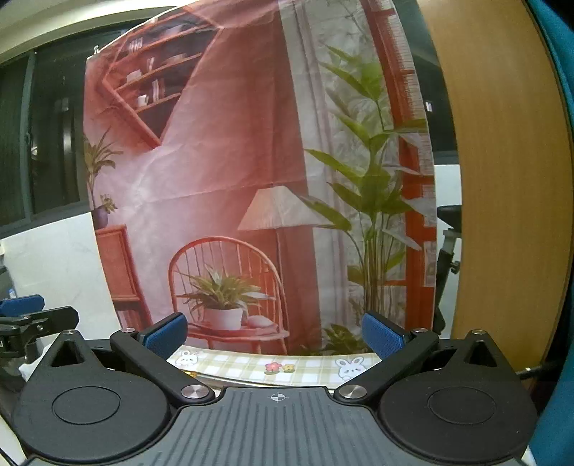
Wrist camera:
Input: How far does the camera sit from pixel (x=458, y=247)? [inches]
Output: approx. 37.0in
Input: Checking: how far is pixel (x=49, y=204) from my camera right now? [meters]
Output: approx. 1.260m
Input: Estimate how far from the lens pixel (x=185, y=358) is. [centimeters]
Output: approx. 75.0cm
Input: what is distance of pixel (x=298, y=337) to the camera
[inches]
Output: approx. 36.0in
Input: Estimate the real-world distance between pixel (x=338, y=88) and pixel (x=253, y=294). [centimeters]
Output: approx. 72.1cm
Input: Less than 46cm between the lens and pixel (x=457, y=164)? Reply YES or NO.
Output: NO
